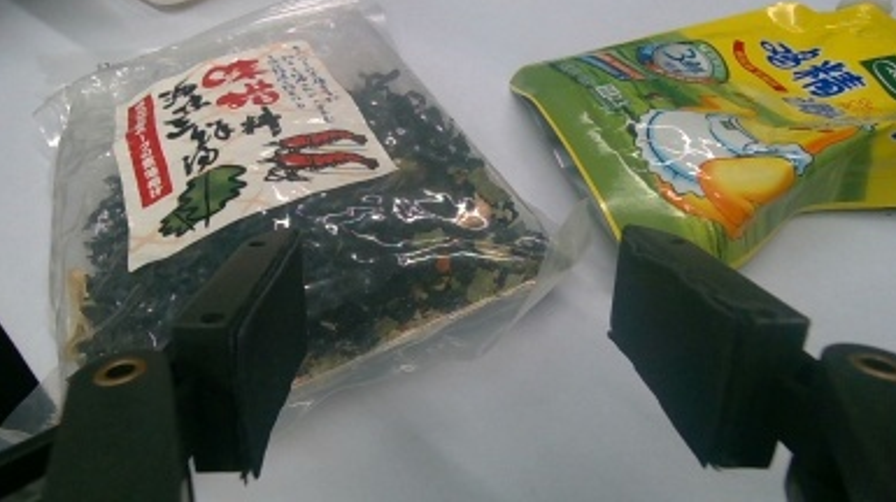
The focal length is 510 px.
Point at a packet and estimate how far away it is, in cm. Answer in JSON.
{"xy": [271, 126], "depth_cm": 20.6}
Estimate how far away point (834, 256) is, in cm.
18.1
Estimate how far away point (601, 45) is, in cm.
27.7
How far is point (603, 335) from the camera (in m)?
0.169
